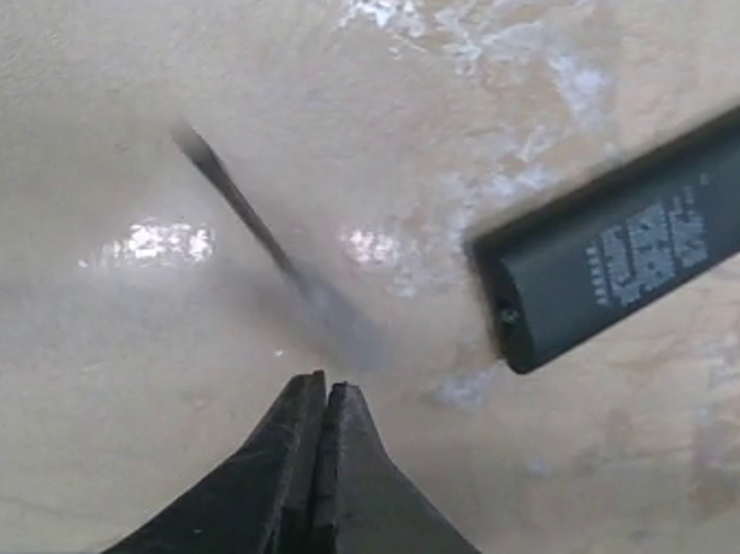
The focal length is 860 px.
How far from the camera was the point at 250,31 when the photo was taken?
210mm

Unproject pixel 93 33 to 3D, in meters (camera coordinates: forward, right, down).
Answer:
(0.195, -0.064, -0.056)

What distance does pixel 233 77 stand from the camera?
212 mm

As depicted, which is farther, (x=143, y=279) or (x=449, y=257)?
(x=449, y=257)

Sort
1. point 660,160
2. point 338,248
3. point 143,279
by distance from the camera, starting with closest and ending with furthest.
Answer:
point 143,279
point 338,248
point 660,160

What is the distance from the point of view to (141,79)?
0.665 feet

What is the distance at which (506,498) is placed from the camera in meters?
0.296

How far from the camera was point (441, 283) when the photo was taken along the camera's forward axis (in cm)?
25.7

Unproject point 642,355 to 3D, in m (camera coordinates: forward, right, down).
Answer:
(0.301, 0.096, 0.028)

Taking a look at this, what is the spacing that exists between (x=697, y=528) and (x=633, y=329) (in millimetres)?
106

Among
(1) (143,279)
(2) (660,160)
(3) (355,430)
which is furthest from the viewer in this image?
(2) (660,160)

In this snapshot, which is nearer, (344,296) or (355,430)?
(355,430)

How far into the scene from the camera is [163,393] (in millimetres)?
231

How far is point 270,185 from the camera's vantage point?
22.5 cm

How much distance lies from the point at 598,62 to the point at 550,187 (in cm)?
4.0

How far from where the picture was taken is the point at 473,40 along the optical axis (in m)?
0.235

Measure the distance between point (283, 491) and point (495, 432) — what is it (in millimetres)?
200

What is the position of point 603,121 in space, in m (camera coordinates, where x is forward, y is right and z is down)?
(0.262, 0.072, -0.048)

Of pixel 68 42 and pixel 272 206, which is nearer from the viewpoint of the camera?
pixel 68 42

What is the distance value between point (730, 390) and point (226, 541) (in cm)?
29.0

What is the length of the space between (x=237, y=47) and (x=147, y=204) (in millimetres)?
45

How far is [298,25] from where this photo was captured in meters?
0.214

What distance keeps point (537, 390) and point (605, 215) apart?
0.066 m
